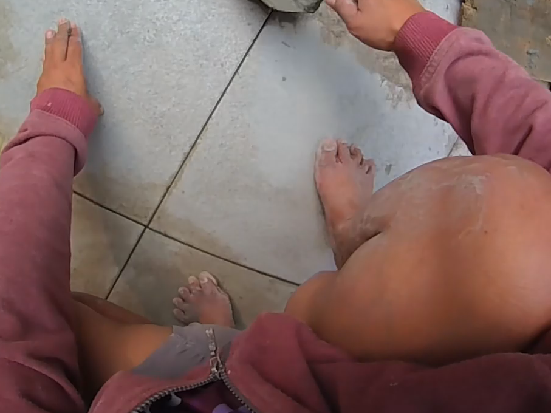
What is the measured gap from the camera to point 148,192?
0.491 meters

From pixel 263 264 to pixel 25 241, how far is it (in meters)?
0.405

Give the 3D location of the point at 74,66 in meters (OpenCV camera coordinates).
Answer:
(-0.216, -0.141, 0.336)

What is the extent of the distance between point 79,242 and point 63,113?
25.0 centimetres

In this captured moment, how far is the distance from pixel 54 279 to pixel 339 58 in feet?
1.426

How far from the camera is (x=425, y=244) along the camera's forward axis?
173 millimetres

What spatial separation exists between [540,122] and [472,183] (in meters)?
0.142

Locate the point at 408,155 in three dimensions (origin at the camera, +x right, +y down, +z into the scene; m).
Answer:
(0.220, -0.074, 0.584)

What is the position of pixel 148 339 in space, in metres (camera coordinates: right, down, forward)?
(-0.118, 0.136, 0.336)

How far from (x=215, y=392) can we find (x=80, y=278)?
42.8 cm

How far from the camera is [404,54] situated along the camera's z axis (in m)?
0.316

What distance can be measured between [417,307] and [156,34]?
0.404 metres

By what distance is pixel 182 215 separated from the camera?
51.8cm

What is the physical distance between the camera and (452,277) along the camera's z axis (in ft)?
0.501

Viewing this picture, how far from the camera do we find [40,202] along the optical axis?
24.8 cm

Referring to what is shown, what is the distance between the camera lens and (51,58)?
33.4 cm

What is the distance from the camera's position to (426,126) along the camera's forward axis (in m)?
0.570

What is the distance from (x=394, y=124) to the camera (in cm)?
54.9
